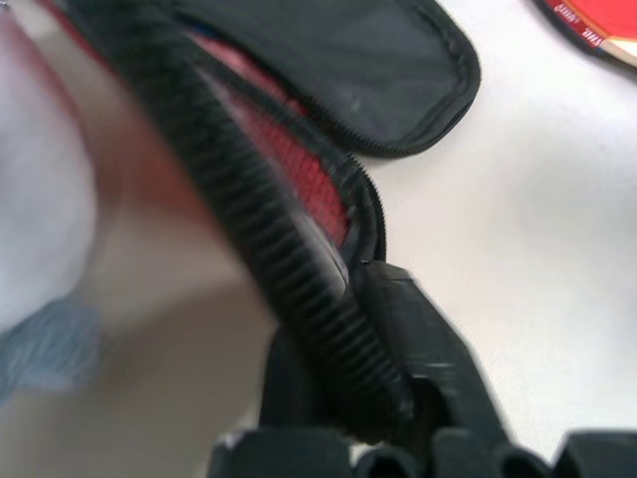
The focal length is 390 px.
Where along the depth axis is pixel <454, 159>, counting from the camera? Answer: 19 centimeters
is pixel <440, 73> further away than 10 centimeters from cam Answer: yes
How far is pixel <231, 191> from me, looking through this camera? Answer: 6 centimeters
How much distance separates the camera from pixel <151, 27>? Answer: 6 centimeters
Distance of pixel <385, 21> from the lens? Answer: 21 centimeters
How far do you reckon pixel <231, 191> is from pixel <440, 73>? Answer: 18 centimeters
